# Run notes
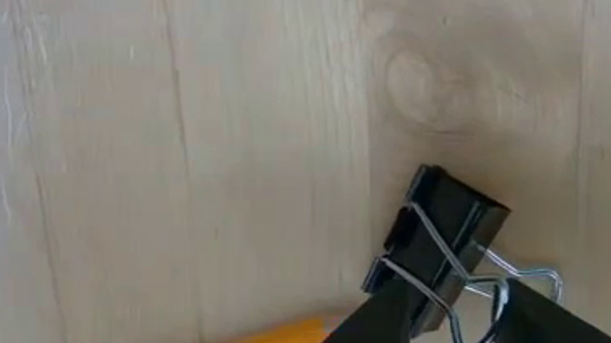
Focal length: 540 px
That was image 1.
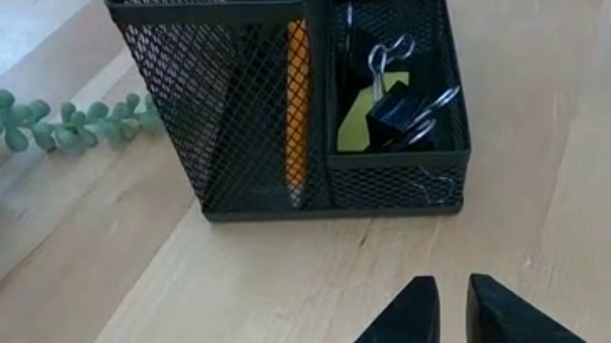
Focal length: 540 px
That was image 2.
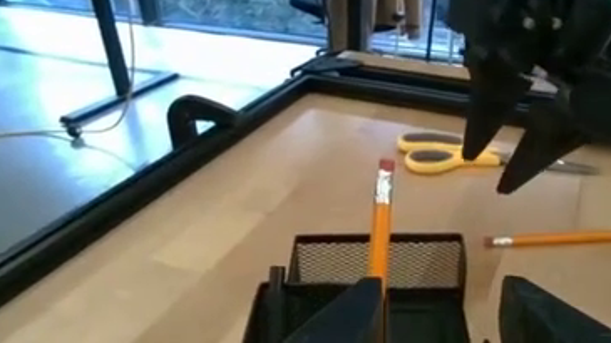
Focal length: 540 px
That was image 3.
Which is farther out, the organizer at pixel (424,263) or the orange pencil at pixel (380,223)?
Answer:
the organizer
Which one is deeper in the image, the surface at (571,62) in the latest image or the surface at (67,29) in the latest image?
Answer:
the surface at (67,29) in the latest image
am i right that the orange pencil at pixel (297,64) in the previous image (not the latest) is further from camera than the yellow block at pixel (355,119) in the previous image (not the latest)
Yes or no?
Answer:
no
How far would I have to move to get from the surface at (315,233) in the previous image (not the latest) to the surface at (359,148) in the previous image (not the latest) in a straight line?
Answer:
about 3.9 centimeters
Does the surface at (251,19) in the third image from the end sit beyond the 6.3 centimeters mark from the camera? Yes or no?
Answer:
yes
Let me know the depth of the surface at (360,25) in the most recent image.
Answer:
about 242.3 centimeters
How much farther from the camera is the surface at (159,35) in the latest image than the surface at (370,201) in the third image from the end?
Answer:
378.9 centimeters
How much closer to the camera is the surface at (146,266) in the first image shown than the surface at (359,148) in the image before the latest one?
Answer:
7.2 centimeters
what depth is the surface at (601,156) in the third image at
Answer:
about 51.1 centimeters
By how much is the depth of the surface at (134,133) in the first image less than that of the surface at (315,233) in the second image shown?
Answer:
7.1 centimeters
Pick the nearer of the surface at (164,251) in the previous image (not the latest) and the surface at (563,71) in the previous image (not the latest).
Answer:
the surface at (164,251) in the previous image (not the latest)
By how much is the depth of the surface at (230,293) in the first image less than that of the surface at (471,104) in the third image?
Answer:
25.2 centimeters
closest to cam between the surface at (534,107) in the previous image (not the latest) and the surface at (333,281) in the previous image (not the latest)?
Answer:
the surface at (333,281) in the previous image (not the latest)
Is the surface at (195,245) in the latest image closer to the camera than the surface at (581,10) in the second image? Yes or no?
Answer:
no
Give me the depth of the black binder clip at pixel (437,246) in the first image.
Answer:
about 11.5 centimeters
